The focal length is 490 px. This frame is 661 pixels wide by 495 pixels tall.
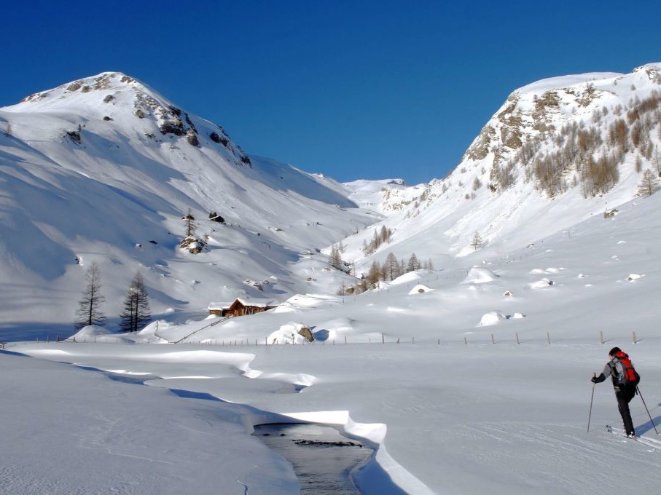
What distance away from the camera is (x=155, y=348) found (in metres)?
47.8

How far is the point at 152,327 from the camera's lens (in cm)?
6831

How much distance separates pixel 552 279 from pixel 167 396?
46667 millimetres

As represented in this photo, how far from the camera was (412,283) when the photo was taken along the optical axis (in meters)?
73.2

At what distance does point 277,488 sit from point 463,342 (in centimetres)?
3025

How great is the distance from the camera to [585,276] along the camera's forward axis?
5169cm

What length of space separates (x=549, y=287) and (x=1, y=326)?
72093mm

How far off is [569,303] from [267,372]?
29.2 meters

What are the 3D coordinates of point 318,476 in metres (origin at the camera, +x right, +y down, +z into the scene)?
(-0.28, 5.57, 11.98)

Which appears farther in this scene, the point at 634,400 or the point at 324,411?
the point at 324,411

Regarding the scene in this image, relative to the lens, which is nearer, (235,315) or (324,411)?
(324,411)

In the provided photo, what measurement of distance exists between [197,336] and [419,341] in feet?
99.8

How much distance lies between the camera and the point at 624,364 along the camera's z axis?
11.3 m

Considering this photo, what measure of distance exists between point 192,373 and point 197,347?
1529cm

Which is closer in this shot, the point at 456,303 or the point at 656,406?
the point at 656,406

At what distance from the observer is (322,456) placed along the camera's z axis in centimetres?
1386

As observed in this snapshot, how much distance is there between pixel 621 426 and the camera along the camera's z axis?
40.1 ft

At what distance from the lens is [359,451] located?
14.4m

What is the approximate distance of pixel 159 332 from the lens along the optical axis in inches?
2635

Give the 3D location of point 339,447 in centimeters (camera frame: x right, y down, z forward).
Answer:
(27, 610, 1504)

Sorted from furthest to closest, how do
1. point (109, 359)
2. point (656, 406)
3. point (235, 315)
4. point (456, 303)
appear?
point (235, 315) → point (456, 303) → point (109, 359) → point (656, 406)

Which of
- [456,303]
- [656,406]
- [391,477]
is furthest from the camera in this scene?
[456,303]

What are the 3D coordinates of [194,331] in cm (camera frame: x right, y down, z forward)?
(-1774, 1102, 6456)
